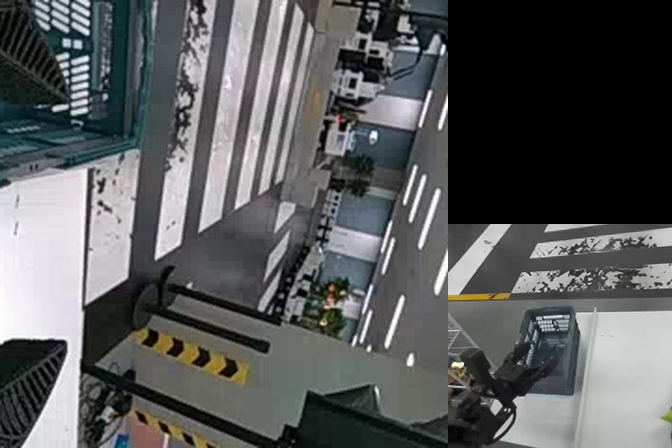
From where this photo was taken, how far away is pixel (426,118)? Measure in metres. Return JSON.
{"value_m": 11.98}

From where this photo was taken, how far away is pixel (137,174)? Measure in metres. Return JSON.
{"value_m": 2.23}

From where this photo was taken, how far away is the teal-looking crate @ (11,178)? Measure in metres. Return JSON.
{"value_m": 0.30}

